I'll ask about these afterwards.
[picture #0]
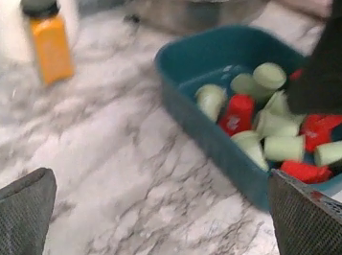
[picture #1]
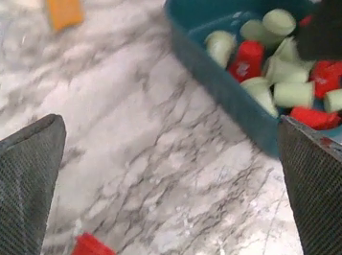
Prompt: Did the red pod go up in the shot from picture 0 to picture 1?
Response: yes

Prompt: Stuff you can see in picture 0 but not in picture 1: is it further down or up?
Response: up

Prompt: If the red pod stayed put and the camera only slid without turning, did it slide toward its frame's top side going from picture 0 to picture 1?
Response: no

